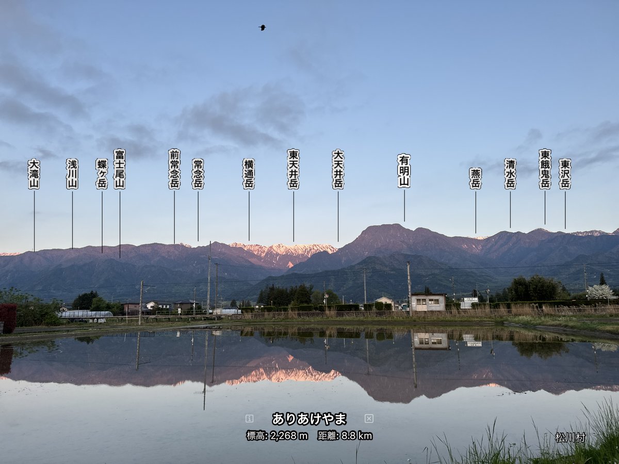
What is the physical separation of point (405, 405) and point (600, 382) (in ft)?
26.6

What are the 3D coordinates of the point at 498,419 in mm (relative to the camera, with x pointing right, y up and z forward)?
(4905, -4878, 12375)

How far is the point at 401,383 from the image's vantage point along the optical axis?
58.9 ft

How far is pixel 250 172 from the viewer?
3703cm

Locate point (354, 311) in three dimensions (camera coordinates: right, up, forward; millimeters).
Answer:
(6747, -12051, 72125)

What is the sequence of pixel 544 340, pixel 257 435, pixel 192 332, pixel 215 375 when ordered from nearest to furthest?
pixel 257 435
pixel 215 375
pixel 544 340
pixel 192 332

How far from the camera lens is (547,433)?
1095cm

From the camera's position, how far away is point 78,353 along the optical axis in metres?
31.4

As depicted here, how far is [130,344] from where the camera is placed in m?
38.5

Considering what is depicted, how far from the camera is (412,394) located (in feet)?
52.4

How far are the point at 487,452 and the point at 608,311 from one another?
57706 mm

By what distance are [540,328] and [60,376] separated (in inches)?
1626

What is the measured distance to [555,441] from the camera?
9.71 m

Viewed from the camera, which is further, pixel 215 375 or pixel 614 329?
pixel 614 329

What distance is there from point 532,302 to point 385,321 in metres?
25.2

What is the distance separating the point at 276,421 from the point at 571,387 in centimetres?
1050

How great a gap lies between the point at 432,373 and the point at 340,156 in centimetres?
2074

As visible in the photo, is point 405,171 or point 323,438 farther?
point 405,171

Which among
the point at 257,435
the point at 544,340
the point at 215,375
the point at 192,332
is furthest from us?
the point at 192,332

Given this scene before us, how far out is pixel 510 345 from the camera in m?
30.9

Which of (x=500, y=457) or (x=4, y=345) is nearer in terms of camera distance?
(x=500, y=457)

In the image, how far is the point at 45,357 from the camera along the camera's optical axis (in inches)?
1139

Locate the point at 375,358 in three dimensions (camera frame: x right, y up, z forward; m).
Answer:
(3.53, -6.76, 25.58)
